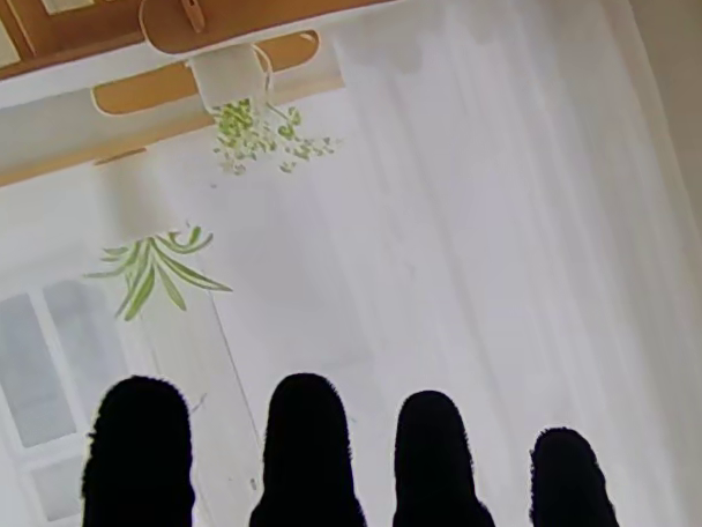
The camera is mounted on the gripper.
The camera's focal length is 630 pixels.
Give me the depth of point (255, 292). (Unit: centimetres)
Maybe 43.1 cm.

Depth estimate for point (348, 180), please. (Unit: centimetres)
43.6 cm or so.

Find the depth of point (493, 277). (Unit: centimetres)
Its depth is about 43.3 cm.

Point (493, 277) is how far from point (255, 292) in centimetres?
About 16.0 cm.

